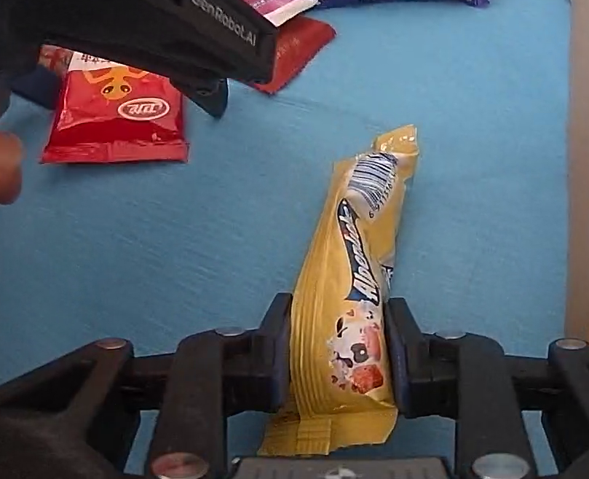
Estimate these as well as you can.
The distance from the camera to the point at (122, 283) comes out to nineteen centimetres.
Going straight from the point at (426, 0) to the point at (430, 89) covers eight centimetres.
The camera is separated from the point at (402, 154) by nineteen centimetres.
In camera coordinates, the point at (166, 141) has a depth of twenty-three centimetres.
